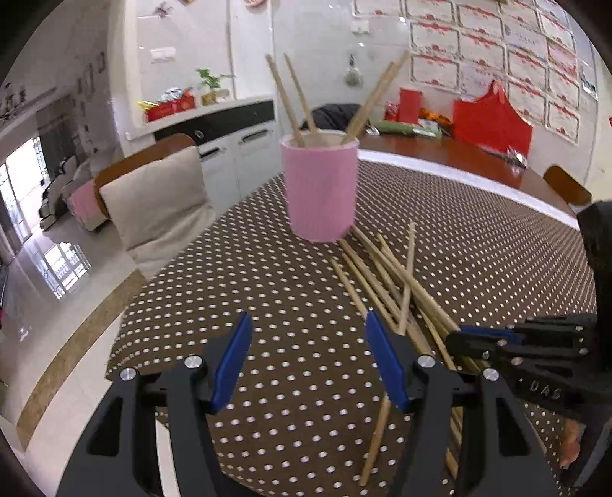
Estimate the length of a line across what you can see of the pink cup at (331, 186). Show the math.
Physical size ≈ 7.6 cm
Edge pixels: (285, 186), (356, 186)
Size in pixels = 356 - 285 = 71 px
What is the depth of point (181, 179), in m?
0.712
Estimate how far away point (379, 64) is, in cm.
89.9
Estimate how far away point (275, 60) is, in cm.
110.0
